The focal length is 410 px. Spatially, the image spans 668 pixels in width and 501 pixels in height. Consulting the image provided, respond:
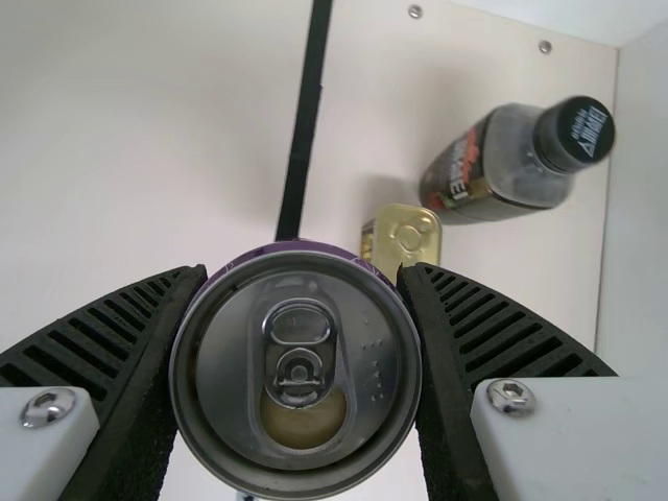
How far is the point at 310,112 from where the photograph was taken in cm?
36.2

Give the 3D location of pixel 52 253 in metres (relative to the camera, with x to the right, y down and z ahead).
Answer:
(-0.219, 0.002, 0.316)

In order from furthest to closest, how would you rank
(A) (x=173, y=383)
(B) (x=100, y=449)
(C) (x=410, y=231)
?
1. (C) (x=410, y=231)
2. (A) (x=173, y=383)
3. (B) (x=100, y=449)

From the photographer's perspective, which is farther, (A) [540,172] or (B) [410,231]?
(B) [410,231]

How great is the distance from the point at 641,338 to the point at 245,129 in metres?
0.389

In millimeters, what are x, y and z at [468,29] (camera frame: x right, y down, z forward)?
(130, -214, 396)

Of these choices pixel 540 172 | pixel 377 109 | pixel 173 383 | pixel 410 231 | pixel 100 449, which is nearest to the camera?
pixel 100 449

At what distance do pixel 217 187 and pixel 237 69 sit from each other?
10.5 centimetres

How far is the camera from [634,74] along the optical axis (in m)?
0.403

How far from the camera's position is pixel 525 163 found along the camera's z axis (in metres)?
0.243

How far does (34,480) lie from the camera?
0.188 feet

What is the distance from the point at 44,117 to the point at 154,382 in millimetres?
340

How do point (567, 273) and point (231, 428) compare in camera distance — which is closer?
point (231, 428)

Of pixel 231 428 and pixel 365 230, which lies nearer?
pixel 231 428

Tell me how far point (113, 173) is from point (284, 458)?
1.021 feet

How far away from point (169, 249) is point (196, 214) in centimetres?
3.6

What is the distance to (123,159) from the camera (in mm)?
331

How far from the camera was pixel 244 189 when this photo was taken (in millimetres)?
346

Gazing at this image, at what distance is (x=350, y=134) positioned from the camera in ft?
1.203

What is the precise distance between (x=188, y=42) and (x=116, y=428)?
36.0cm

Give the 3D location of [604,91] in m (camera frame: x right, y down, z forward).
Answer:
(0.279, -0.164, 0.419)

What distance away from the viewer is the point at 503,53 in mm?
401

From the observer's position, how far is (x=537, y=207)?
26.4cm
